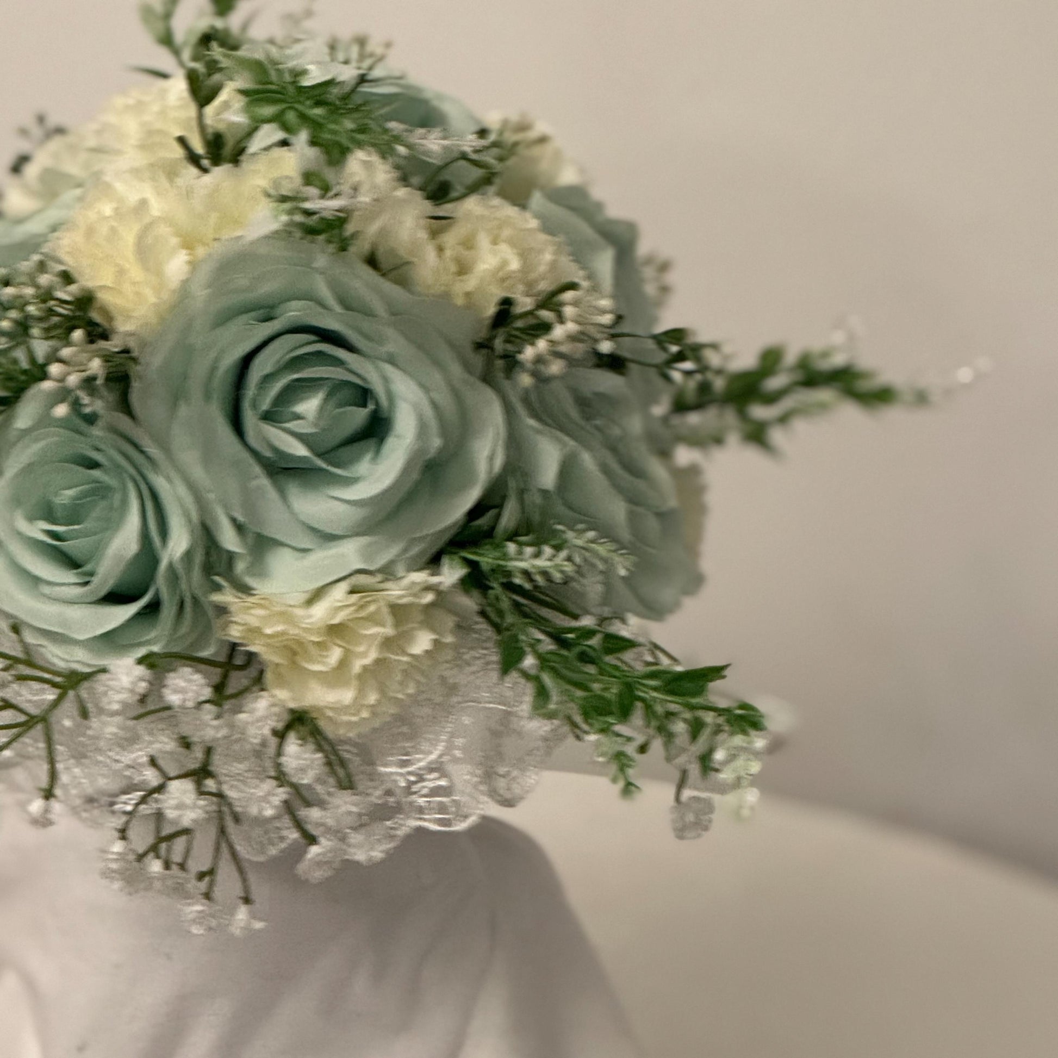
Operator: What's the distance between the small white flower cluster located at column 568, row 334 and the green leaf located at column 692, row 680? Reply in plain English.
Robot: That's roughly 8.5 centimetres.
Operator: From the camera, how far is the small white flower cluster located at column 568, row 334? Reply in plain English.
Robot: Maybe 44.9 centimetres.
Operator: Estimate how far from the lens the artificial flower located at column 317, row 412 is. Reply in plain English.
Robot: 42.7 centimetres, roughly.
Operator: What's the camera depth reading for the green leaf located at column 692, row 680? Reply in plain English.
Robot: Estimated at 43.0 centimetres.
